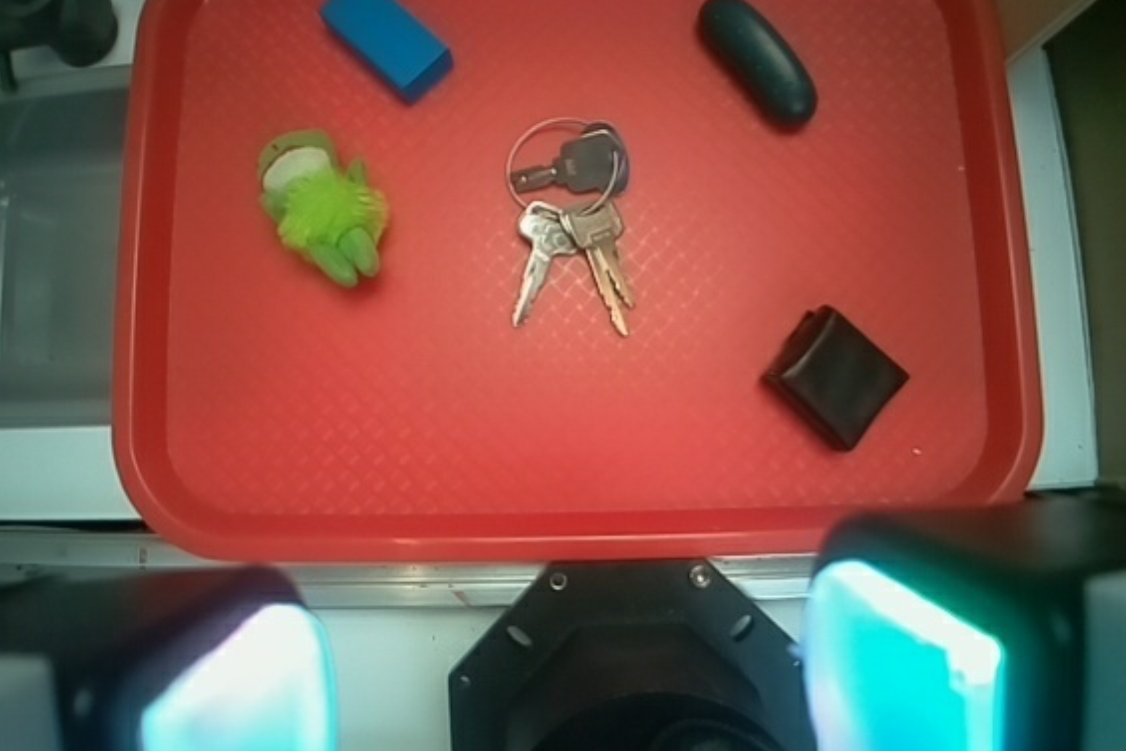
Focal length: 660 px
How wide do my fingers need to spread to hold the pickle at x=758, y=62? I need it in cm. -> 2.7
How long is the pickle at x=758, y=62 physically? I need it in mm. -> 72
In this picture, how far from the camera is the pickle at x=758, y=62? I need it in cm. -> 29.8
